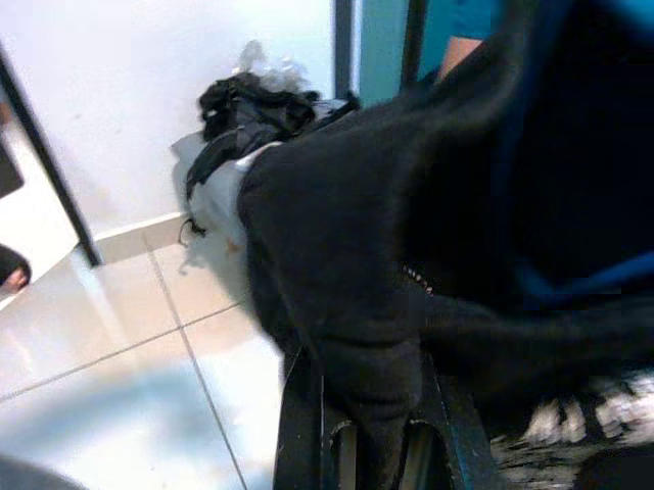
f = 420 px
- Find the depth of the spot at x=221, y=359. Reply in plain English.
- Seen from the camera, the spot at x=221, y=359 lies at a depth of 89.7 centimeters.
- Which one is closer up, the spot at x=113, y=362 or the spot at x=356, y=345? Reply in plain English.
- The nearer to the camera, of the spot at x=113, y=362 and the spot at x=356, y=345, is the spot at x=356, y=345.
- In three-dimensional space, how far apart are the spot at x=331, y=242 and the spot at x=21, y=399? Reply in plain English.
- Measured point to point, the spot at x=331, y=242 and the spot at x=21, y=399 are 106.8 centimeters apart.
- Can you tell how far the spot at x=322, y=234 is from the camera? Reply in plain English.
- The z-distance from the camera to the spot at x=322, y=234 is 7.0 centimeters.
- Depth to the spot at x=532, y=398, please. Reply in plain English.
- Seen from the camera, the spot at x=532, y=398 lies at a depth of 8.3 centimeters.
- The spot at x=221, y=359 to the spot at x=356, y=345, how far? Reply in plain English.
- The 3D distance between the spot at x=221, y=359 and the spot at x=356, y=345 comes to 89.8 centimeters.
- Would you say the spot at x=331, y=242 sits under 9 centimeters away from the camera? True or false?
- true
